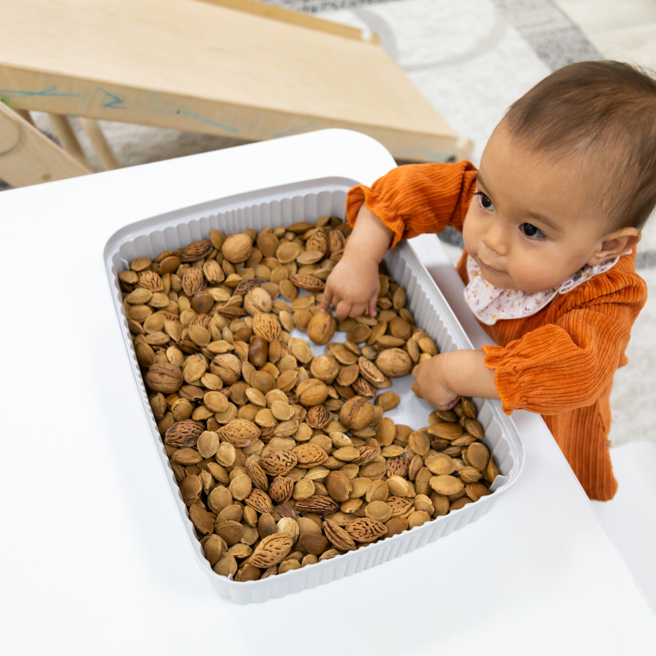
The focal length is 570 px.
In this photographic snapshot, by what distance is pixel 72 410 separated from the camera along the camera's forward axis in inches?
24.5

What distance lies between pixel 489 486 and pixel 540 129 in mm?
369

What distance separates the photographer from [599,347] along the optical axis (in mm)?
604

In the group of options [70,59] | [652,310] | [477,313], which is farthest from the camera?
[652,310]

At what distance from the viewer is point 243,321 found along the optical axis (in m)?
0.75

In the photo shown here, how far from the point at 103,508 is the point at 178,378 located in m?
0.17

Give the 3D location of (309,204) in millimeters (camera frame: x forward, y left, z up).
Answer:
(808, 26, 176)

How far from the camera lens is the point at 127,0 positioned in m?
1.31

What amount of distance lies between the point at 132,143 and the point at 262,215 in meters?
1.10

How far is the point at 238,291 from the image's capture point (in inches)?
30.4

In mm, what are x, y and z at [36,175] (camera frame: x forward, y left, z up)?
(1155, 595, 310)

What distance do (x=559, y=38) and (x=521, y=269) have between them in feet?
5.92

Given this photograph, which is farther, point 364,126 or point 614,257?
point 364,126

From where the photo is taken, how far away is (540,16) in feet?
6.77

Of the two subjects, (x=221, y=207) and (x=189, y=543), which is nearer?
(x=189, y=543)

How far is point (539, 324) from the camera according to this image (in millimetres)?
731

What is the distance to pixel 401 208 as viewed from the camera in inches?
28.7

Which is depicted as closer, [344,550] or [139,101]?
[344,550]

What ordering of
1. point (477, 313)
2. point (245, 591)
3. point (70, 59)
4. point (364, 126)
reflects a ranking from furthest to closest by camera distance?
point (364, 126)
point (70, 59)
point (477, 313)
point (245, 591)

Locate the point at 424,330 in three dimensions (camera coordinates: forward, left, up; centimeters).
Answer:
(74, -13, 0)

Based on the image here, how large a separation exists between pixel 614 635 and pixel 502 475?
0.57 ft

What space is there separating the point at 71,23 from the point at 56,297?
0.78m

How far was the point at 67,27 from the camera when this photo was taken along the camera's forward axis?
45.3 inches
